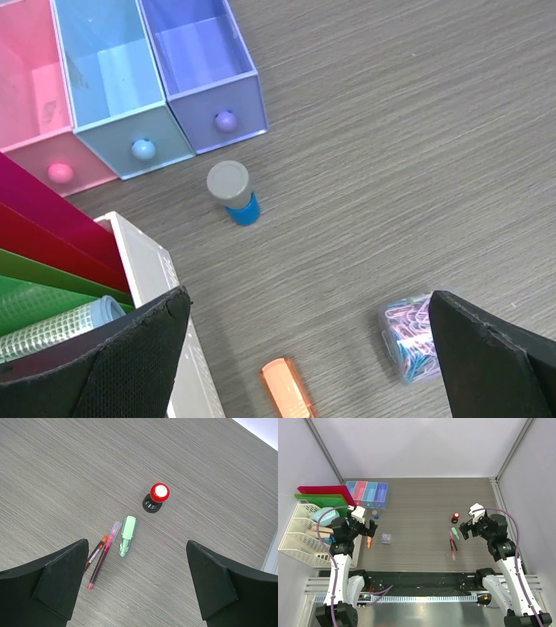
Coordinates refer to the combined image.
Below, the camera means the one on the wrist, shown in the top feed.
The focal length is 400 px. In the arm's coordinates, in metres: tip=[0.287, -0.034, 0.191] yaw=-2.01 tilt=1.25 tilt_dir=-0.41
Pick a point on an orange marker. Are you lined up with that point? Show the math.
Orange marker: at (295, 416)
Going straight down, the gripper lands at: (333, 350)
Gap right in the image ≈ -0.028 m
Gap up in the image ≈ -0.047 m
Image right, in the arm's axes = (cos(yaw), sin(yaw)) = (cos(-2.01), sin(-2.01)) = (-0.425, -0.905)
Image up, in the arm's axes = (-sin(yaw), cos(yaw)) = (0.905, -0.425)
Move = gap right × image right + gap up × image up = -0.028 × (-0.425, -0.905) + (-0.047) × (0.905, -0.425) = (-0.031, 0.045) m
Target = tip + move = (0.287, -0.034) + (-0.031, 0.045) = (0.256, 0.011) m
Length of the move = √((-0.031)² + 0.045²) = 0.055 m
Lined up (within 0.02 m)? 0.055 ≥ 0.02, so no
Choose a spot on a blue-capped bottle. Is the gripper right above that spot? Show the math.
Blue-capped bottle: at (233, 191)
Going straight down, the gripper lands at: (333, 350)
Gap right in the image ≈ -0.069 m
Gap up in the image ≈ 0.108 m
Image right, in the arm's axes = (cos(yaw), sin(yaw)) = (cos(-2.01), sin(-2.01)) = (-0.425, -0.905)
Image up, in the arm's axes = (-sin(yaw), cos(yaw)) = (0.905, -0.425)
Move = gap right × image right + gap up × image up = -0.069 × (-0.425, -0.905) + 0.108 × (0.905, -0.425) = (0.127, 0.017) m
Target = tip + move = (0.287, -0.034) + (0.127, 0.017) = (0.414, -0.017) m
Length of the move = √(0.127² + 0.017²) = 0.128 m
Lined up (within 0.02 m)? 0.128 ≥ 0.02, so no
